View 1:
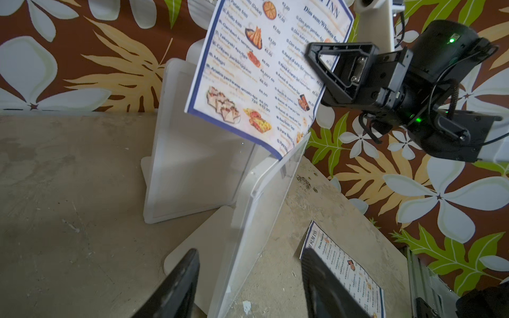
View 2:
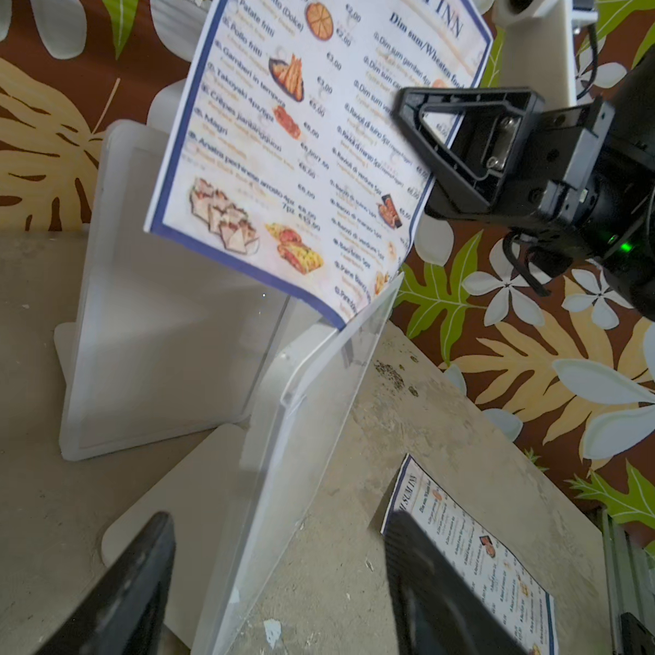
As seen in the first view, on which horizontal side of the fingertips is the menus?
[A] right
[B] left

[A] right

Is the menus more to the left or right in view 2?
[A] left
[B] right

[B] right

